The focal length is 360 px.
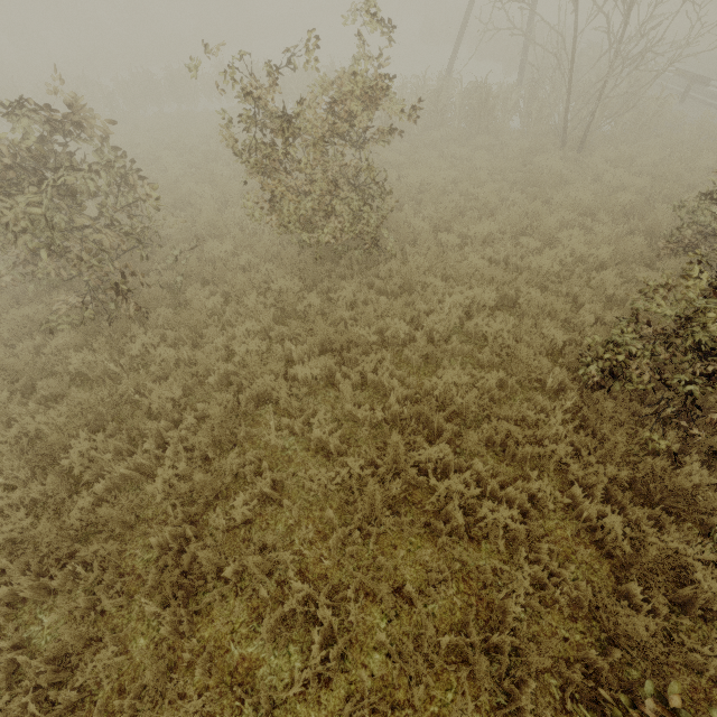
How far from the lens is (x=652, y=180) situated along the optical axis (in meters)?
9.90

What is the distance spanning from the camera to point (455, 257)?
8117mm

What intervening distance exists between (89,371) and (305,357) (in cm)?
375

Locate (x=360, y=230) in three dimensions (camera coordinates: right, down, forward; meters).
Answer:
(0.03, -2.56, 7.16)

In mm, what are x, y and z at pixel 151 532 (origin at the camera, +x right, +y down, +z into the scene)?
(-2606, 2196, 4520)

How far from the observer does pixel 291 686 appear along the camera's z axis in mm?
3527

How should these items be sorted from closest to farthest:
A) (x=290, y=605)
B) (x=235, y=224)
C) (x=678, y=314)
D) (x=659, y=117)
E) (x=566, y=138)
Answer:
(x=290, y=605), (x=678, y=314), (x=235, y=224), (x=566, y=138), (x=659, y=117)

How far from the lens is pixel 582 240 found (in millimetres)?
7629

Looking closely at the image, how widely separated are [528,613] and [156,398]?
5.41m

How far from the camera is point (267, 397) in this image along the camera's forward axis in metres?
5.86

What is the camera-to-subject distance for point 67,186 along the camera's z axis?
21.1 feet

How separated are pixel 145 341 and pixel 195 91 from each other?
19.7 metres

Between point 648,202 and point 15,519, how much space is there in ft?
45.4

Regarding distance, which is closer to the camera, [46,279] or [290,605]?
[290,605]

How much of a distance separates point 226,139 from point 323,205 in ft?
6.13

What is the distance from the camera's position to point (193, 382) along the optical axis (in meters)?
6.03

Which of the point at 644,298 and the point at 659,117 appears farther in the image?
the point at 659,117

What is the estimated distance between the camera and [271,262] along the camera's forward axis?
8062 millimetres

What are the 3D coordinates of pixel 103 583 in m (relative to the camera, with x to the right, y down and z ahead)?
(-2.87, 2.53, 4.04)

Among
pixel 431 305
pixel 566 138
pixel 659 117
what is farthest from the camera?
pixel 659 117

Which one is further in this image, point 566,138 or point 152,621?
point 566,138

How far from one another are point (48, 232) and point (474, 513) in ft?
24.6
